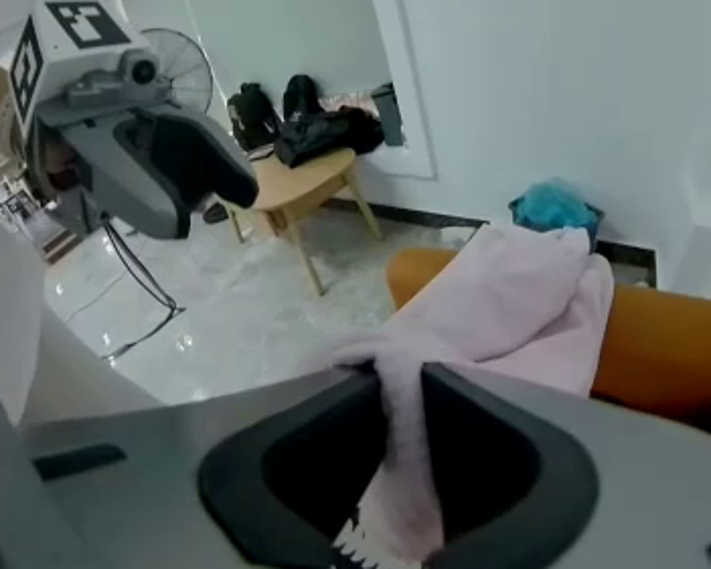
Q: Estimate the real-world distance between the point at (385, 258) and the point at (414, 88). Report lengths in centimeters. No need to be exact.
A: 74 cm or so.
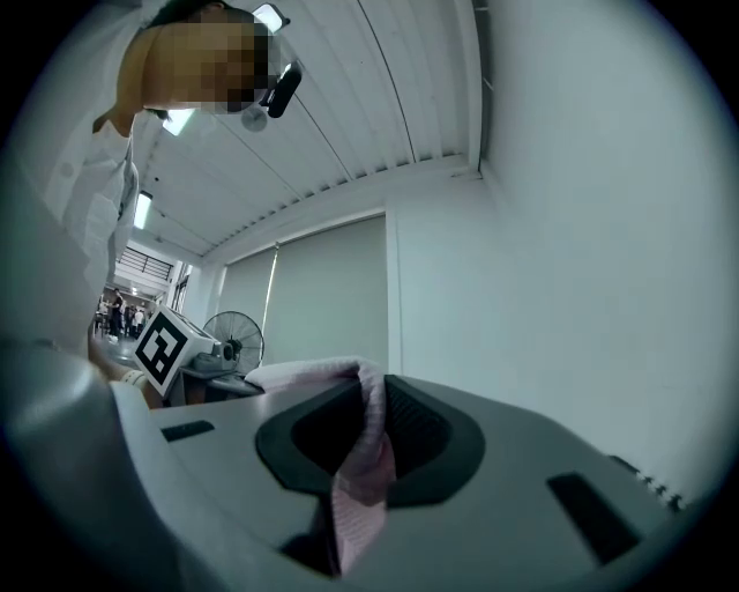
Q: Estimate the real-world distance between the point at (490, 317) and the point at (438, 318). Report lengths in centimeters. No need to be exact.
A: 36 cm or so.
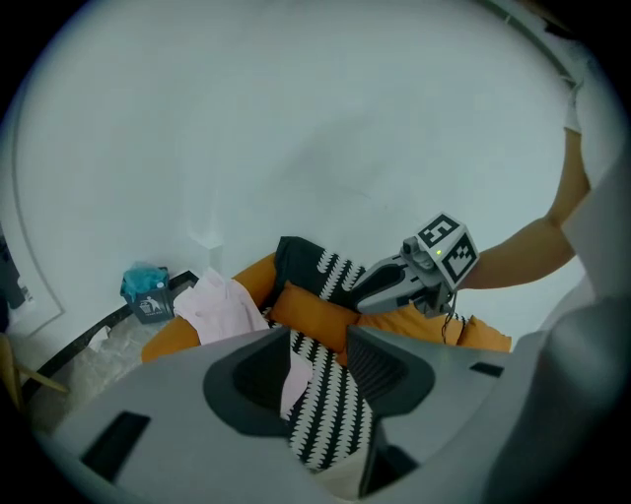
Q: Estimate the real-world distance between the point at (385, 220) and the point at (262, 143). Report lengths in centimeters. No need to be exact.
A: 68 cm or so.
